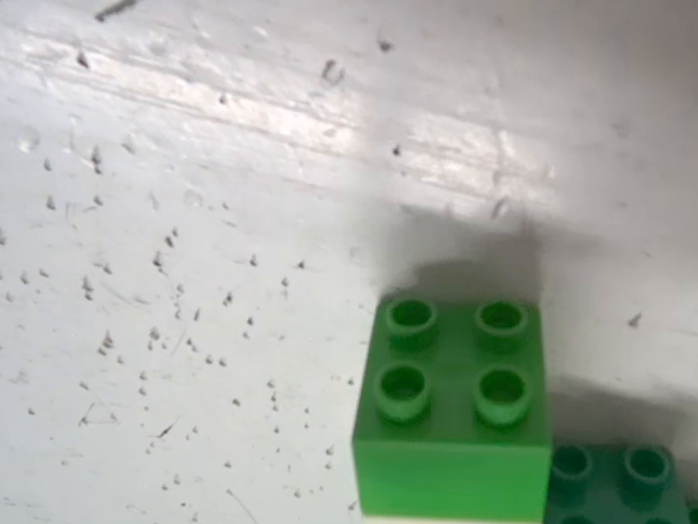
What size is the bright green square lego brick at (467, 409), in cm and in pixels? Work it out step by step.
True span ≈ 3.1 cm
Edges: (358, 404), (549, 413)
Apparent span = √((549 - 358)² + (413 - 404)²) = 191 px
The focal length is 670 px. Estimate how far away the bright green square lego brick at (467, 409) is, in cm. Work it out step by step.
Distance from the camera = focal length × true span / apparent span = 670 × 3.1 / 191 = 10.9 cm
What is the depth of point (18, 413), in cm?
15.8
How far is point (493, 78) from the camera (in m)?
0.10
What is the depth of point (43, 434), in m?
0.16
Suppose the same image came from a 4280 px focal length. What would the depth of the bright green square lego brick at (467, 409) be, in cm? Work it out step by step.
Distance from the camera = focal length × true span / apparent span = 4280 × 3.1 / 191 = 69.5 cm
